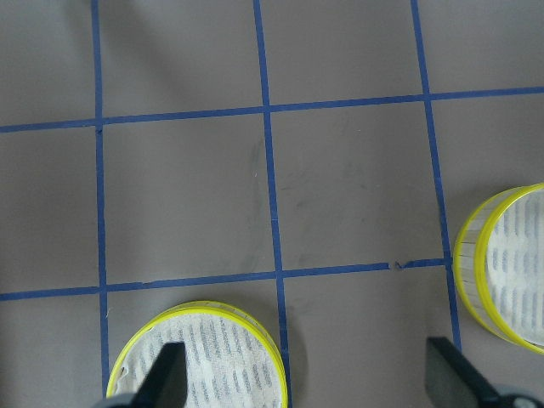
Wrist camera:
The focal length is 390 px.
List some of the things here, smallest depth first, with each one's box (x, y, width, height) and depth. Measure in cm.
- yellow-rimmed white round container: [106, 301, 181, 107]; 50.7 cm
- yellow-rimmed white round container: [453, 184, 91, 170]; 53.0 cm

